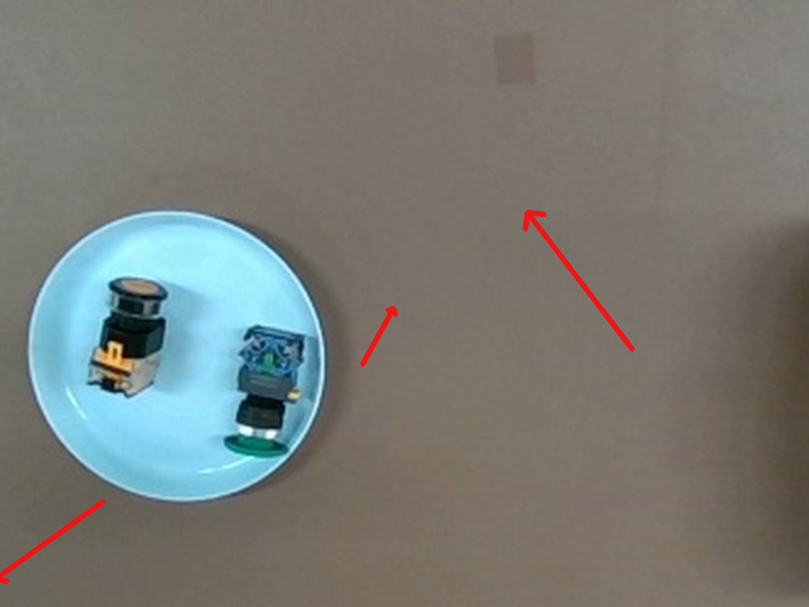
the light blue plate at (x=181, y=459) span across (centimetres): 18.5
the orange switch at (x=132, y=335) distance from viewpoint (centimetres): 56.8
